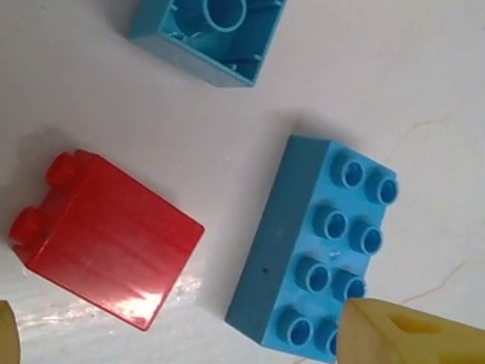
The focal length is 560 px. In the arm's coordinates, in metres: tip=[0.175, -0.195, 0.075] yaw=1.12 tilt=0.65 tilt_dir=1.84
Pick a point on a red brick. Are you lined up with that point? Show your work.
Red brick: at (107, 239)
Where the gripper would land if lowered straight down: (84, 262)
Error right in the picture ≈ 0.007 m
Error up in the picture ≈ 0.004 m
Picture right, in the arm's axes = (cos(yaw), sin(yaw)) = (cos(1.12), sin(1.12)) = (0.436, 0.900)
Picture up, in the arm's axes = (-sin(yaw), cos(yaw)) = (-0.900, 0.436)
Move = error right * picture right + error up * picture up = 0.007 * (0.436, 0.900) + 0.004 * (-0.900, 0.436) = (-0.001, 0.008) m
Goal = tip + move = (0.175, -0.195) + (-0.001, 0.008) = (0.174, -0.187) m
Distance to move = sqrt((-0.001)^2 + 0.008^2) = 0.008 m
Lined up (within 0.02 m)? 0.008 < 0.02, so yes
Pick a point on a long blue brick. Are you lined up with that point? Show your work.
Long blue brick: at (315, 245)
Where the gripper would land if lowered straight down: (84, 262)
Error right in the picture ≈ 0.070 m
Error up in the picture ≈ -0.005 m (measured parallel to the ground, though from here the point appears above the landing spot)
Picture right, in the arm's axes = (cos(yaw), sin(yaw)) = (cos(1.12), sin(1.12)) = (0.436, 0.900)
Picture up, in the arm's axes = (-sin(yaw), cos(yaw)) = (-0.900, 0.436)
Move = error right * picture right + error up * picture up = 0.070 * (0.436, 0.900) + (-0.005) * (-0.900, 0.436) = (0.035, 0.061) m
Goal = tip + move = (0.175, -0.195) + (0.035, 0.061) = (0.210, -0.134) m
Distance to move = sqrt(0.035^2 + 0.061^2) = 0.070 m
Lined up (within 0.02 m)? 0.070 >= 0.02, so no
